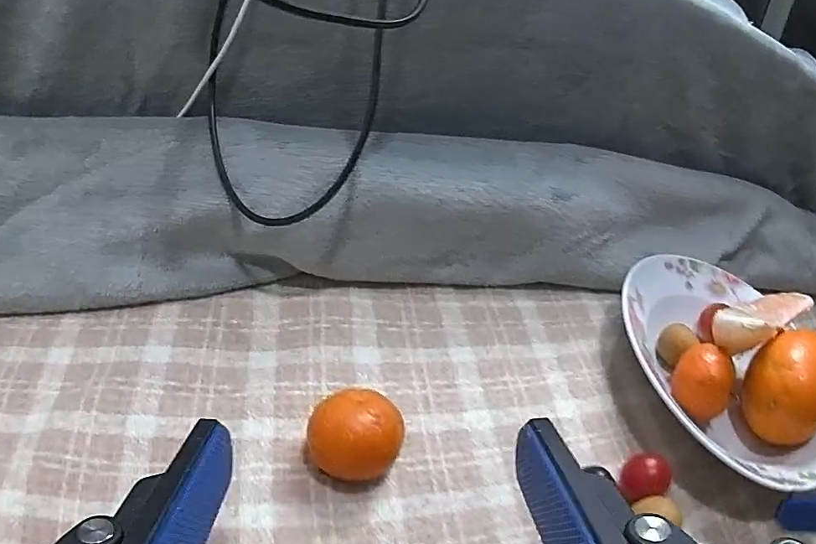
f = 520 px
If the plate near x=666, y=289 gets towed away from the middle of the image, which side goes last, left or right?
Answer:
left
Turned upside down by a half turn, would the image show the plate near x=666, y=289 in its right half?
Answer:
no
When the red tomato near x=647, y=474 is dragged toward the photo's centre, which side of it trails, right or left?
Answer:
right
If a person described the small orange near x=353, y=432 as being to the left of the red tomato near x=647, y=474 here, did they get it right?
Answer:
yes
